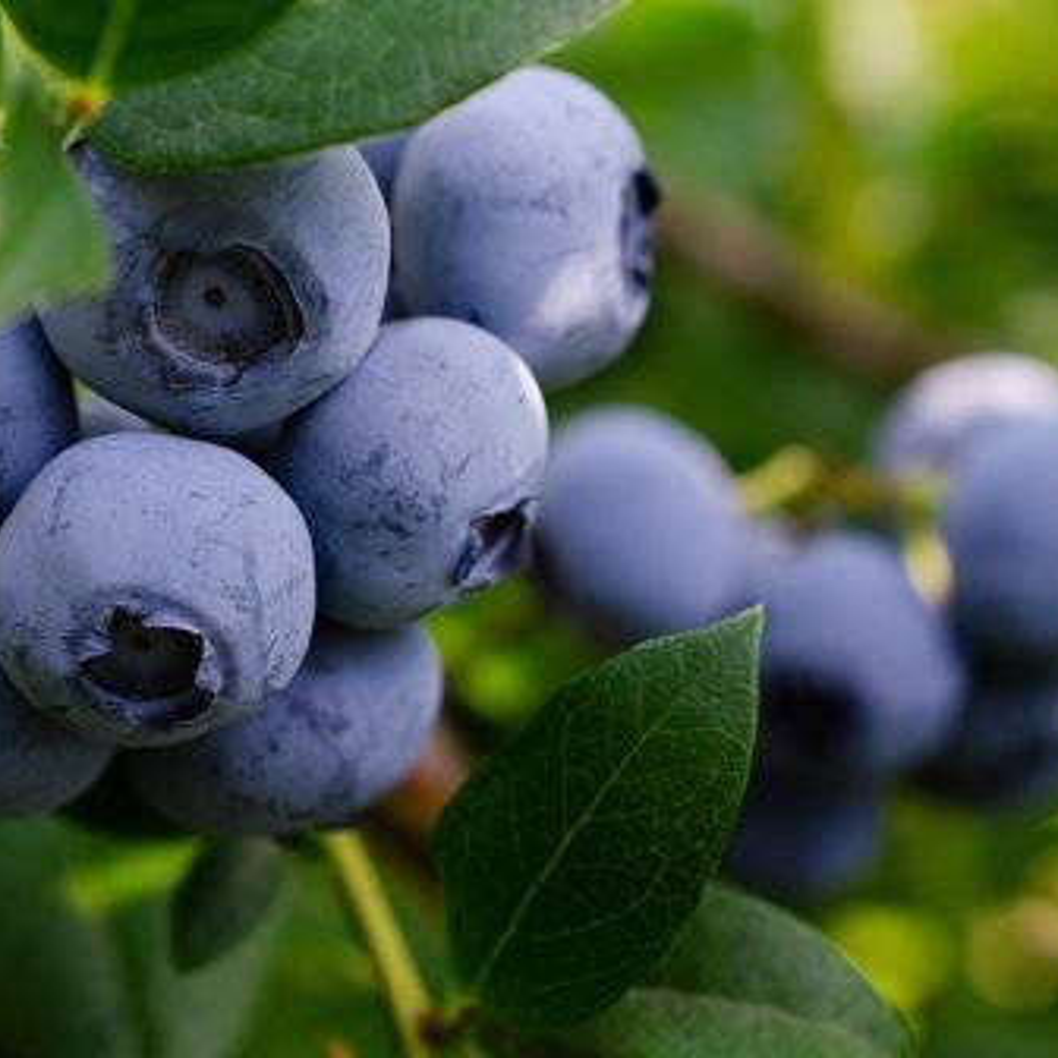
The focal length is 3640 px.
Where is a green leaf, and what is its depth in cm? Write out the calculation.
Location: (599, 826)
Edges: (483, 1012), (747, 612)
Size in the image = sqrt((747 - 483)**2 + (1012 - 612)**2) = 479 px
Physical size ~ 2.5 cm
Depth = focal length * physical size / size in the image = 3640 * 2.5 / 479 = 19.0 cm
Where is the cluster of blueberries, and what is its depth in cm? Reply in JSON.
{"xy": [215, 461], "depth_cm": 17.3}
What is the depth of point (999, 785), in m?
0.25
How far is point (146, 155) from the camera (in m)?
0.17
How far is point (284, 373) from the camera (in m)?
0.17
